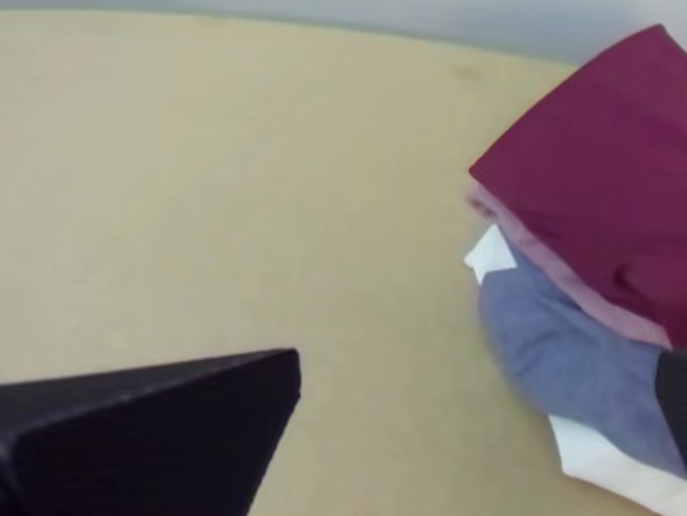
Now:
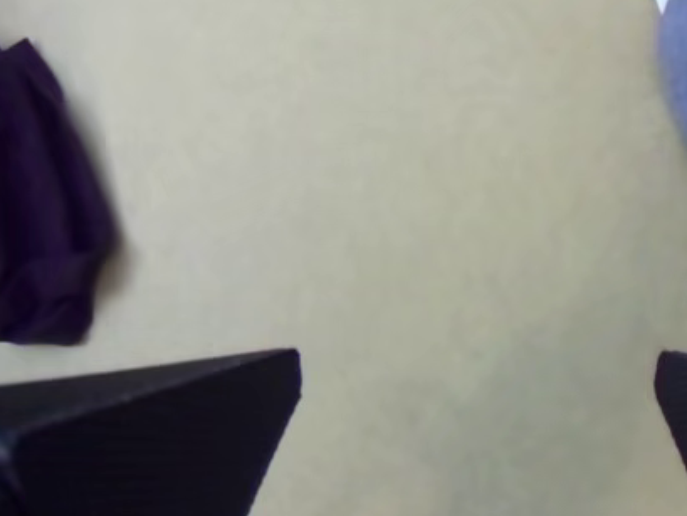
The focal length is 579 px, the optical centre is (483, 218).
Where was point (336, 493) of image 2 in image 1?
out of view
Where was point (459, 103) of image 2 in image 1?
[330, 384]
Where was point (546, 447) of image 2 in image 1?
out of view
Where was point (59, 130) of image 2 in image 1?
hidden
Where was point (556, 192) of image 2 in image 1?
[414, 445]
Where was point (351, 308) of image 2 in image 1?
out of view
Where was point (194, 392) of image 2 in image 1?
on the gripper
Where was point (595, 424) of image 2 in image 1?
out of view
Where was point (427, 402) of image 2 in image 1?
out of view
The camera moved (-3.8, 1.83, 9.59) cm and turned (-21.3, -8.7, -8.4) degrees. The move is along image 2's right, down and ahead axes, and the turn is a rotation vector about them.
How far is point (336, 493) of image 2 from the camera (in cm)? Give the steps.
Match in image 1: out of view, so can't triangulate
Depth by eye ≈ 27.6 cm
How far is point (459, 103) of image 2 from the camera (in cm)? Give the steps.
Match in image 1: (330, 384)
Lens distortion: too large to triangulate
Depth by eye ≈ 31.8 cm
